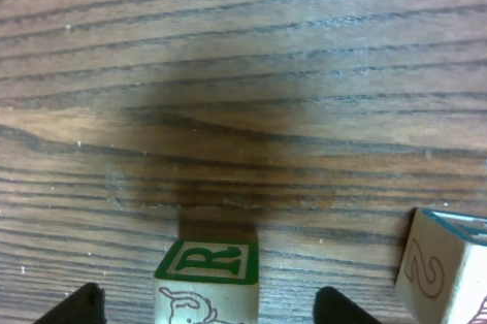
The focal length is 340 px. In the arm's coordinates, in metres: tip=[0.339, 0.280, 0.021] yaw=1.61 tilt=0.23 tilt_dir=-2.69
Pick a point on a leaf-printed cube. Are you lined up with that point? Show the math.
Leaf-printed cube: at (474, 276)
Where the gripper would land: (217, 303)
Offset right in the picture ≈ 0.064 m
Offset up in the picture ≈ 0.014 m
Picture right, in the arm's axes = (cos(yaw), sin(yaw)) = (cos(1.61), sin(1.61)) = (-0.039, 0.999)
Picture up, in the arm's axes = (-sin(yaw), cos(yaw)) = (-0.999, -0.039)
Move = offset right * picture right + offset up * picture up = 0.064 * (-0.039, 0.999) + 0.014 * (-0.999, -0.039) = (-0.016, 0.063) m
Target = tip + move = (0.339, 0.280) + (-0.016, 0.063) = (0.323, 0.343) m
Length of the move = sqrt((-0.016)^2 + 0.063^2) = 0.065 m
Lined up (within 0.02 m)? 0.065 >= 0.02, so no
